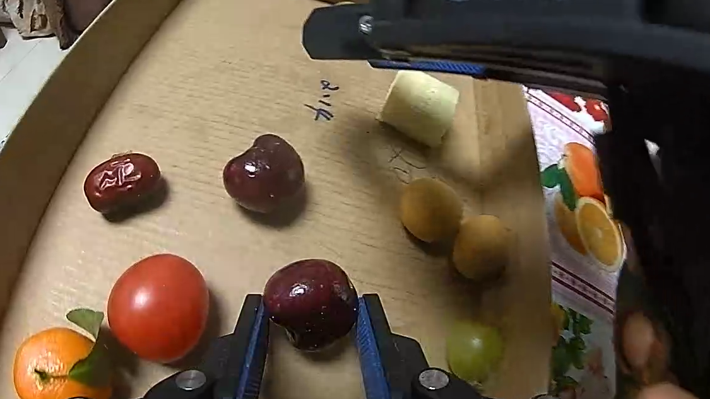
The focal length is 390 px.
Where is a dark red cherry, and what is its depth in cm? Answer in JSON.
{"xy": [312, 311], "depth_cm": 10.9}
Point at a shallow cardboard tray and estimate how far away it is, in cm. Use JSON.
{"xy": [34, 133], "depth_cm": 12.5}
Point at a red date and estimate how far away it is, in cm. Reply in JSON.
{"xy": [122, 181], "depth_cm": 13.3}
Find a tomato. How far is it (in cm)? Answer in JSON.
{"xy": [158, 307], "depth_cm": 10.5}
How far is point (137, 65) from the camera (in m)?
0.181
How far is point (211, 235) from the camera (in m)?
0.147
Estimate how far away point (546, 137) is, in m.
0.215
